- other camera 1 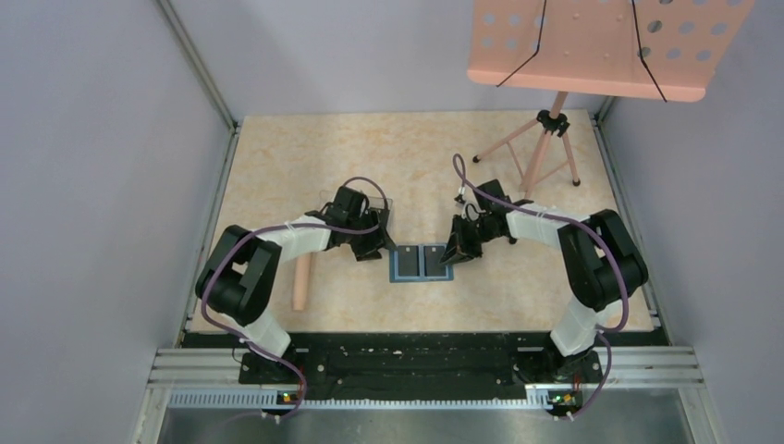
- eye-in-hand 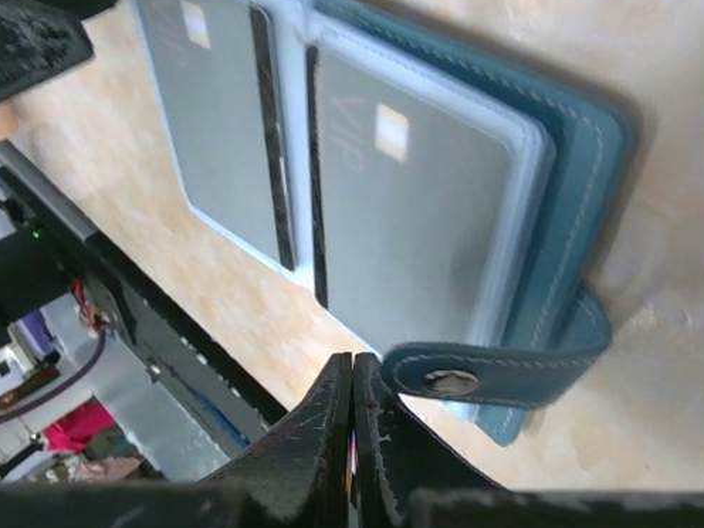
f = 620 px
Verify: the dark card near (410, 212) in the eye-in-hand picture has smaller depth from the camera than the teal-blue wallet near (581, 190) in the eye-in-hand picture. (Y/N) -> N
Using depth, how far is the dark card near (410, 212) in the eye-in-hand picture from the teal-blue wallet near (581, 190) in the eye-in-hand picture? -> 4.0 centimeters
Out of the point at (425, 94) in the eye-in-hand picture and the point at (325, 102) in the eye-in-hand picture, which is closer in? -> the point at (425, 94) in the eye-in-hand picture
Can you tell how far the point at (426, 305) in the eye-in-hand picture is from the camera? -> 15.0 centimeters
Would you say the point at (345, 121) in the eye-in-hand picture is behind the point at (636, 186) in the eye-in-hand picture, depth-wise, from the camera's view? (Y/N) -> Y
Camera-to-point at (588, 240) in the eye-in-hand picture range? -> 11.1 centimeters
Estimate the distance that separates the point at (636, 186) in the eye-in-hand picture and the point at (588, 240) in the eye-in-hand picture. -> 1.3 centimeters
